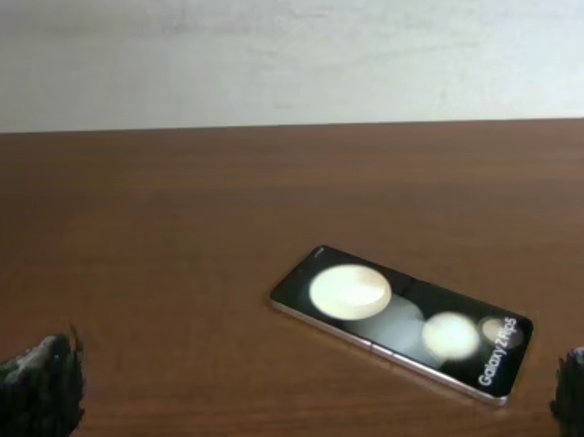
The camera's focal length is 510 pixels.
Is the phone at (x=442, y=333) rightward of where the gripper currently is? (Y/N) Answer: Y
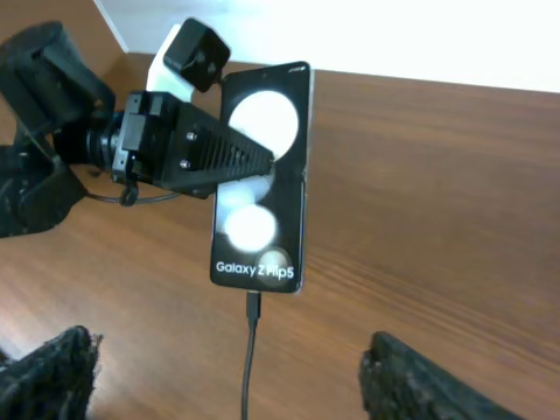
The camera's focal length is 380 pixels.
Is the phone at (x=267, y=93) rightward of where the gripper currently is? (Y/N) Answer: Y
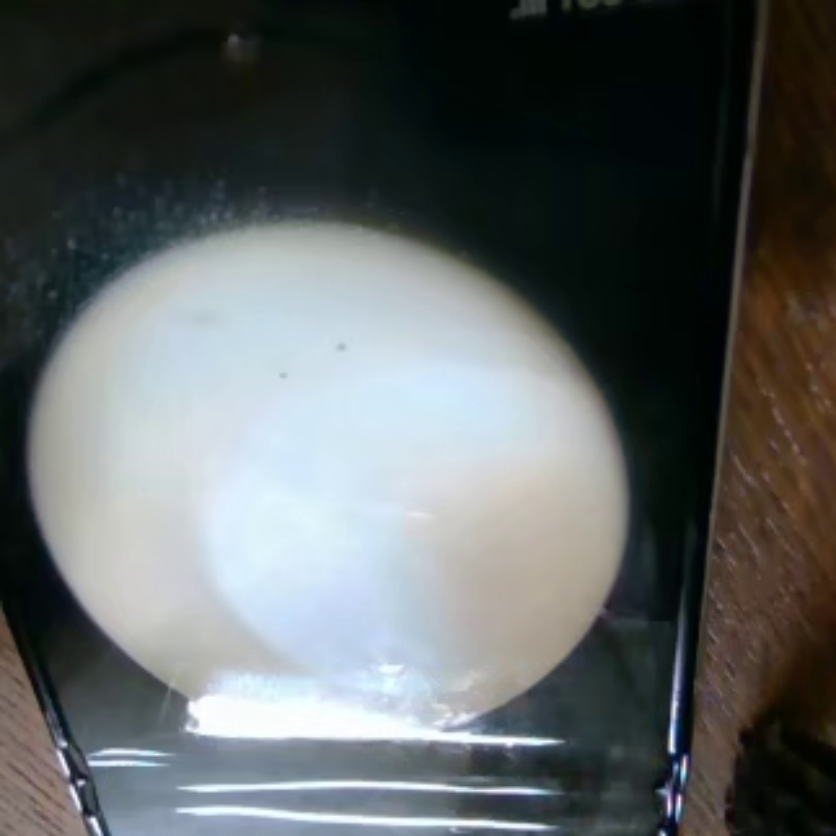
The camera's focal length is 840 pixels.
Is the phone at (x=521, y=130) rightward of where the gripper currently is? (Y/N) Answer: Y
